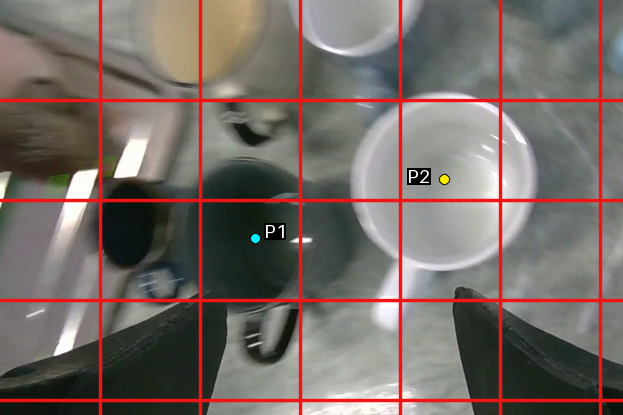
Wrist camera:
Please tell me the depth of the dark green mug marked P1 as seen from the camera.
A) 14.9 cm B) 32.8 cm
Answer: B
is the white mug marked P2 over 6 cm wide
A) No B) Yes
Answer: B
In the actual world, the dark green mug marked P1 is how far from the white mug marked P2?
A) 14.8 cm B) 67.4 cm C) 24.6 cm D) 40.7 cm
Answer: A
